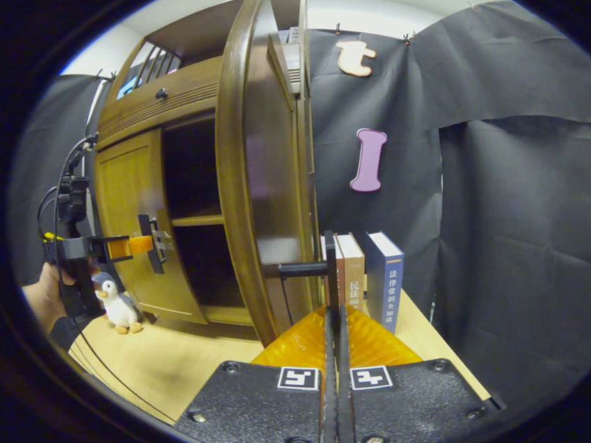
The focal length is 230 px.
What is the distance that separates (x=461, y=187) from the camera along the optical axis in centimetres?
67.8

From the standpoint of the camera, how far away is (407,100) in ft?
2.739

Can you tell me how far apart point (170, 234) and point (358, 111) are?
943 mm

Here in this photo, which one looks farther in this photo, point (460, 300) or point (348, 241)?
point (460, 300)

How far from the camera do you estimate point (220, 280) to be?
0.723 metres

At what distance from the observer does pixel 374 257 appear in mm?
462

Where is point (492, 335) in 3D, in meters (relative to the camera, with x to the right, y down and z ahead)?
(0.667, 0.476, 0.432)

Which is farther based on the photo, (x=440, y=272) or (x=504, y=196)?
(x=440, y=272)

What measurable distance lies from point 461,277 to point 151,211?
1093 millimetres

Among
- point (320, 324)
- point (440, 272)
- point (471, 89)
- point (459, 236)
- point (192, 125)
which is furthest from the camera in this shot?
point (440, 272)

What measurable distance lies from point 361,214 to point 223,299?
0.742 meters

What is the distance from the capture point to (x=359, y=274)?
1.393 ft

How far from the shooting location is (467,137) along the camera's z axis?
0.547m

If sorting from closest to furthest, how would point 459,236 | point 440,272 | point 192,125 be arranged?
point 192,125, point 459,236, point 440,272

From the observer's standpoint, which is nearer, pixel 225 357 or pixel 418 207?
pixel 225 357

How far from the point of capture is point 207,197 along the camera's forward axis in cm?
66.0

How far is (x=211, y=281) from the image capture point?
0.711m

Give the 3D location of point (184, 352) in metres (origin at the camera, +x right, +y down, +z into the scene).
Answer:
(-0.349, 0.425, 0.475)

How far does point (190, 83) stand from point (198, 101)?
0.071m

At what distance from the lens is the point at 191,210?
49.3 cm

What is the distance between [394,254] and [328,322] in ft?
1.075

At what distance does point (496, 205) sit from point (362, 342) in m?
0.706

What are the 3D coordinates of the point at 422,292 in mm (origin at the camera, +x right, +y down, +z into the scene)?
(723, 482, 1064)
